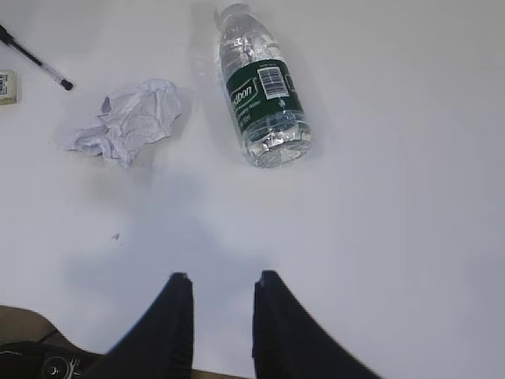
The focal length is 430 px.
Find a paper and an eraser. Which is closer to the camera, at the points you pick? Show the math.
Paper: pixel (129, 119), depth ≈ 37.7 cm
Eraser: pixel (1, 86), depth ≈ 42.1 cm
Comparison: 37.7 < 42.1
Closer to the camera: paper
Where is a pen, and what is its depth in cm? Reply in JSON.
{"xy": [18, 46], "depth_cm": 44.7}
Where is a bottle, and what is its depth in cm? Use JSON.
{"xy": [263, 88], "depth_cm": 38.0}
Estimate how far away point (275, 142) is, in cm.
37.2
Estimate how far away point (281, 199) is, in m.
0.41
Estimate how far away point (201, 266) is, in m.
0.39
